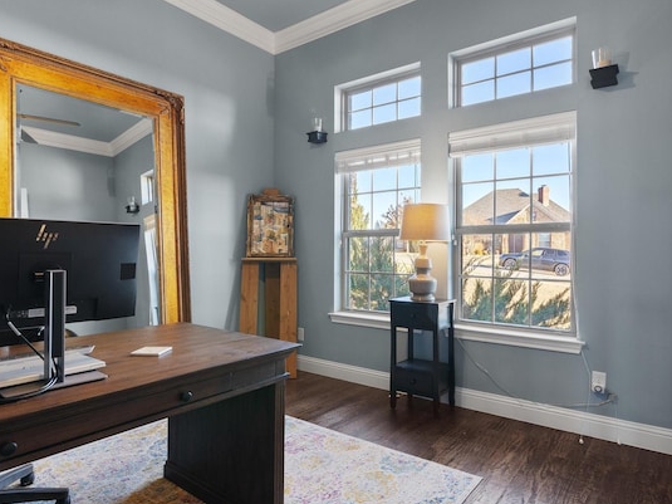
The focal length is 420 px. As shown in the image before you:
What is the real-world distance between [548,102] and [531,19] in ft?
1.96

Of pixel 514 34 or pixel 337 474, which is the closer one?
pixel 337 474

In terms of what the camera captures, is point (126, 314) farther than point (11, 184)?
No

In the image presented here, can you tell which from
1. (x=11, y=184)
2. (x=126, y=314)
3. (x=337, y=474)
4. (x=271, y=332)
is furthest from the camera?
(x=271, y=332)

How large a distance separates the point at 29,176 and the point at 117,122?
2.44 ft

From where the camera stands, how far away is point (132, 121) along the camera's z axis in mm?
3379

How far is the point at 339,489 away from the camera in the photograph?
6.73 ft

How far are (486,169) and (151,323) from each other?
9.28 ft

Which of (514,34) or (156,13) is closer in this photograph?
(514,34)

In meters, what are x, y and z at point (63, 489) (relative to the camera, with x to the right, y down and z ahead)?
(-1.19, 1.04, 1.89)

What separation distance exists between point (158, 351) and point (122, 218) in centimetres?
196

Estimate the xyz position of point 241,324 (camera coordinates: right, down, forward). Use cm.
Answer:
(-88, 69, 403)

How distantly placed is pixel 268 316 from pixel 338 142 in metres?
1.83

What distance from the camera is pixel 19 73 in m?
2.80

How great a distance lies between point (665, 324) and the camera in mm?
2349

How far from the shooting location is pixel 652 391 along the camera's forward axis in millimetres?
2378

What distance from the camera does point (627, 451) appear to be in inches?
92.6

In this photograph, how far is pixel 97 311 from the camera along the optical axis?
1.50 meters

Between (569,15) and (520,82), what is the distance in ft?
1.55

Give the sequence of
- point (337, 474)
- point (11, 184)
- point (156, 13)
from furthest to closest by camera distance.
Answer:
point (156, 13)
point (11, 184)
point (337, 474)

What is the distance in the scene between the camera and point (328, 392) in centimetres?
350

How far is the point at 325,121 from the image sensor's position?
157 inches

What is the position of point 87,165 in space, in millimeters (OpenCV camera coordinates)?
(-1742, -607, 3087)
